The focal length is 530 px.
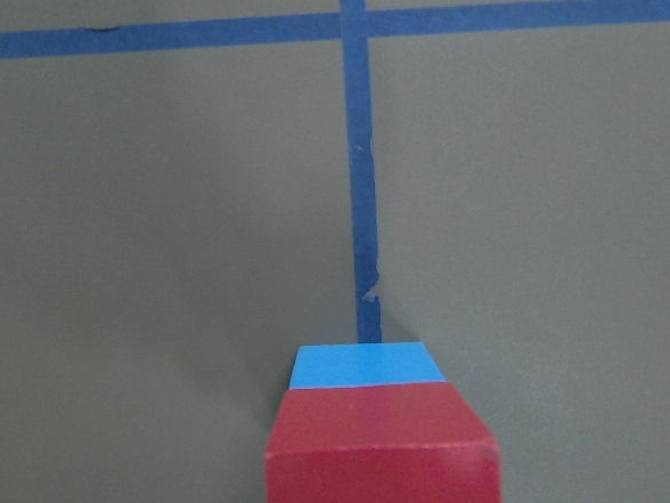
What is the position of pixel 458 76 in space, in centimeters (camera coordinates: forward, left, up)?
(20.4, -4.8, 6.8)

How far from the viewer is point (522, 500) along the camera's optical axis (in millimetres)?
221

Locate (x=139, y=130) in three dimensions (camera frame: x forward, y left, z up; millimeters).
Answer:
(205, 76, 47)

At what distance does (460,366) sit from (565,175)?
0.285ft

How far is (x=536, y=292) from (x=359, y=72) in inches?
4.40

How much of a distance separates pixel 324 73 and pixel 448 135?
5.4 centimetres

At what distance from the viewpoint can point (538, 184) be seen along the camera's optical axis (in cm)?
20.8

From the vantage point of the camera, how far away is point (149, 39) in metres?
0.201

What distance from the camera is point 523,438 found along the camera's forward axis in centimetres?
21.8

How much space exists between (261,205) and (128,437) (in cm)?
10.9

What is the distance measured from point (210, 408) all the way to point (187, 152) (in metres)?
0.103

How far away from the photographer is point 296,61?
20.3cm

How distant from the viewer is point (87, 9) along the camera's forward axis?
200 mm

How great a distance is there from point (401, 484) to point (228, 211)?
0.416 ft

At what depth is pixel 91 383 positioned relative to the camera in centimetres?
21.4

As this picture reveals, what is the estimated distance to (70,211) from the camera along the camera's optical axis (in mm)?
208

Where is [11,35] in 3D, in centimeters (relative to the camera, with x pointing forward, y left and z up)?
(20.1, 12.3, 8.2)

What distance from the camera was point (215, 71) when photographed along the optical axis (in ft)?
0.665
